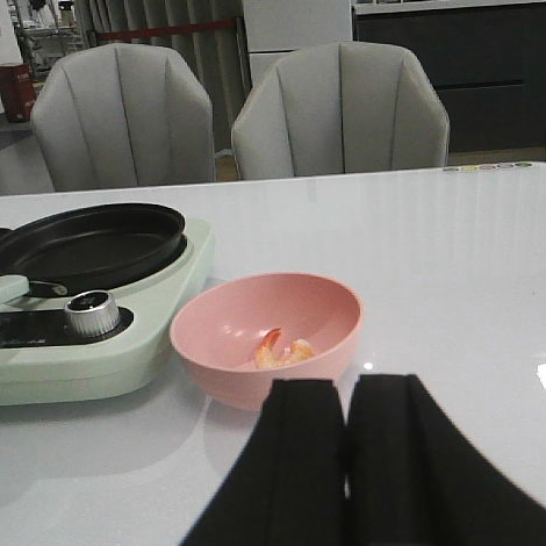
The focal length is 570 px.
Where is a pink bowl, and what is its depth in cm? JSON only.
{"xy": [217, 330], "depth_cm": 43.2}
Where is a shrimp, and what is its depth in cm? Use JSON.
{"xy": [264, 354], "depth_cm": 43.1}
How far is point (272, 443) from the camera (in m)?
0.090
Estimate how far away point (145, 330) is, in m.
0.388
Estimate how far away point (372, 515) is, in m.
0.080
